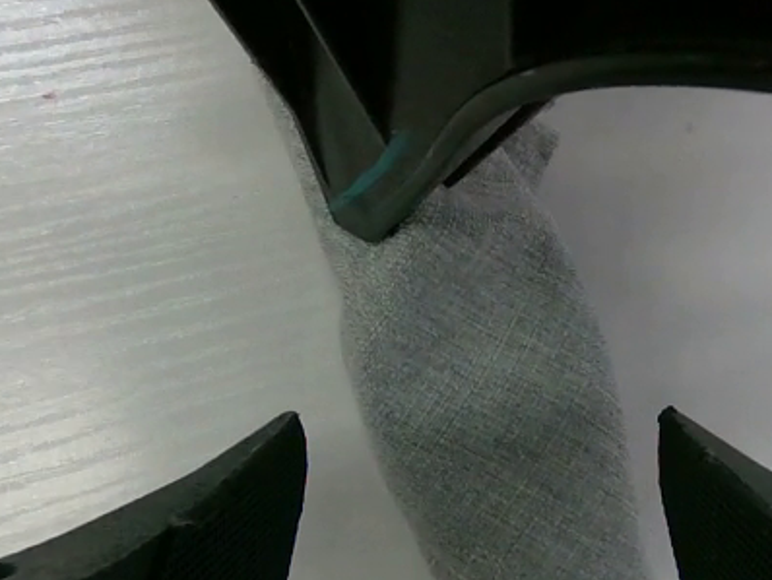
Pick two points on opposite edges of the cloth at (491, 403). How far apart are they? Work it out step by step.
Actual span ≈ 5.4 cm
Edges: (371, 436), (609, 373)
Apparent span = √((609 - 371)² + (436 - 373)²) = 246 px
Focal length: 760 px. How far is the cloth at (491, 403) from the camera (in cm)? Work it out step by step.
Distance from the camera = focal length × actual span / apparent span = 760 × 5.4 / 246 = 16.7 cm
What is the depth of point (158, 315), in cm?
16.9
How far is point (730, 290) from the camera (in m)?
0.22
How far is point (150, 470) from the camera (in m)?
0.17
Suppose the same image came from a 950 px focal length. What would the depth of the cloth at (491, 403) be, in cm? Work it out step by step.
Distance from the camera = focal length × actual span / apparent span = 950 × 5.4 / 246 = 20.9 cm
